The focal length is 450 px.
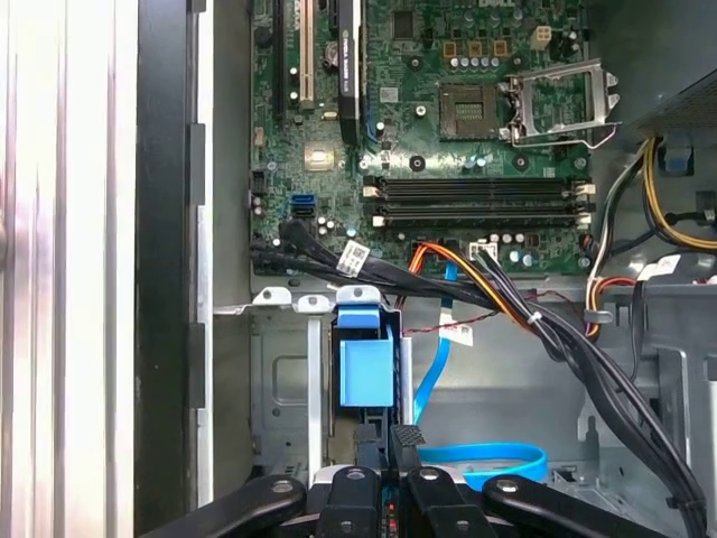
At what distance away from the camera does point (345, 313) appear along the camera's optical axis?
173 mm

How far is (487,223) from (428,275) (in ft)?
0.183

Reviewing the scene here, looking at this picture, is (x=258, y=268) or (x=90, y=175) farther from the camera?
(x=90, y=175)

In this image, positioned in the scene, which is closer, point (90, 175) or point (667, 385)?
point (667, 385)

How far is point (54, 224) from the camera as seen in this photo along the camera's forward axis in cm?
34.0

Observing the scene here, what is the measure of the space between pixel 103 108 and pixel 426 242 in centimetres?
27.2

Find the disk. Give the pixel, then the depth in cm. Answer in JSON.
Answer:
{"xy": [366, 371], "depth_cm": 17.5}

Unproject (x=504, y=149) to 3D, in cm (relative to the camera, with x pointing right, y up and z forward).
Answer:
(10.8, 9.0, 32.1)

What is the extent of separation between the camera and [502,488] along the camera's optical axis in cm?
10.8

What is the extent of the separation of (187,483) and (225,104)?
0.691 feet

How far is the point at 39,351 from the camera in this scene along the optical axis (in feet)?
1.104

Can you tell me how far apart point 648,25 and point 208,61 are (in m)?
0.260

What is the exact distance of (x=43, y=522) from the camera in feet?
1.085

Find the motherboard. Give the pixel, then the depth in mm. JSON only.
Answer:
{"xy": [448, 147], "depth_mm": 322}

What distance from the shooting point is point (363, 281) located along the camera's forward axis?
0.844 ft

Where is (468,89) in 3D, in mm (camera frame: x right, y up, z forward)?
(82, 134, 321)

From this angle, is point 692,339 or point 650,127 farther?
point 650,127

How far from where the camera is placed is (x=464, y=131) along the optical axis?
32.1 cm

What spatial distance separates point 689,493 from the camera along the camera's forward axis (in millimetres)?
195
